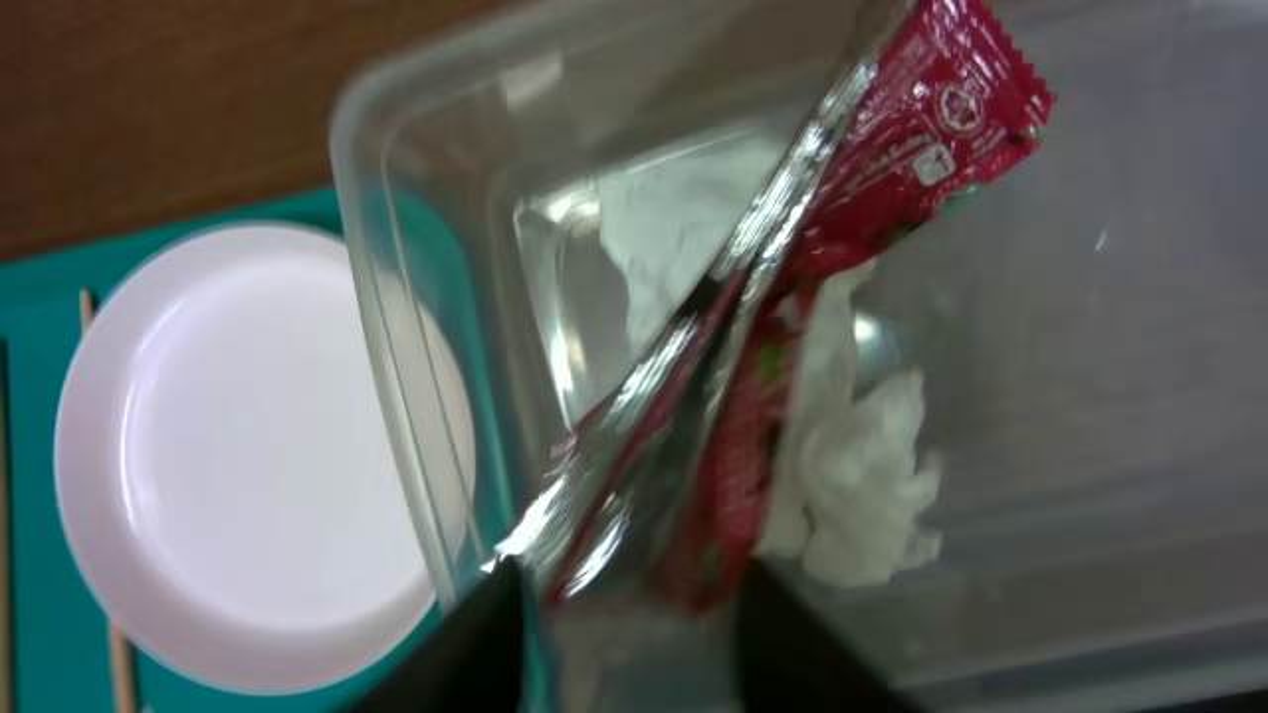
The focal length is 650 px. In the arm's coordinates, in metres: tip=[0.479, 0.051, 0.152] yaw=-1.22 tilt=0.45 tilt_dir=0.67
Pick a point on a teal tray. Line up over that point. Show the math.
Teal tray: at (60, 620)
Spot straight below the gripper: (688, 445)
Error right in the picture ≈ -0.285 m
Error up in the picture ≈ -0.091 m
Picture right, in the arm's axes = (cos(yaw), sin(yaw)) = (cos(-1.22), sin(-1.22)) = (0.344, -0.939)
Picture up, in the arm's axes = (-sin(yaw), cos(yaw)) = (0.939, 0.344)
Move = error right × picture right + error up × picture up = -0.285 × (0.344, -0.939) + (-0.091) × (0.939, 0.344) = (-0.183, 0.236) m
Target = tip + move = (0.479, 0.051) + (-0.183, 0.236) = (0.296, 0.287) m
Distance to move = √((-0.183)² + 0.236²) = 0.299 m
Lined up already (within 0.02 m)? 0.299 ≥ 0.02, so no
